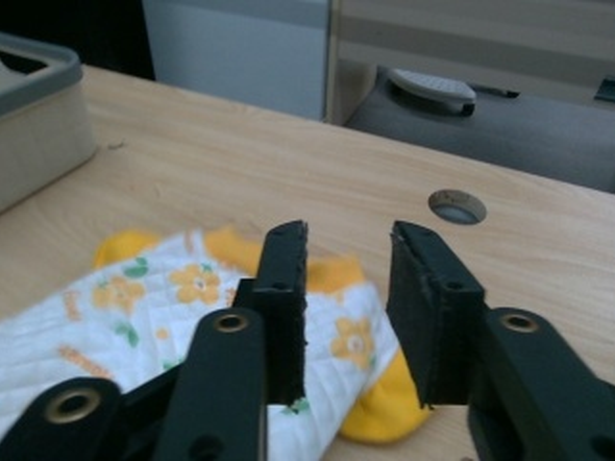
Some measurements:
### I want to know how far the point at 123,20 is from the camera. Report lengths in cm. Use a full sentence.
The point at 123,20 is at a depth of 139.7 cm.

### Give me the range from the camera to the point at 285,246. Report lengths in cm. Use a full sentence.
Measured from the camera, the point at 285,246 is 9.0 cm away.

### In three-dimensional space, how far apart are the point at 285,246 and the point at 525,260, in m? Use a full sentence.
Measured in 3D, the distance from the point at 285,246 to the point at 525,260 is 0.281 m.

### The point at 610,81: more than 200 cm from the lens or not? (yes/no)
no

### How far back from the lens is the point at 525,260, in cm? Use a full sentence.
Along the camera's viewing axis, the point at 525,260 is 31.3 cm out.

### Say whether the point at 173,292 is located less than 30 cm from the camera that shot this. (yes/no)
yes

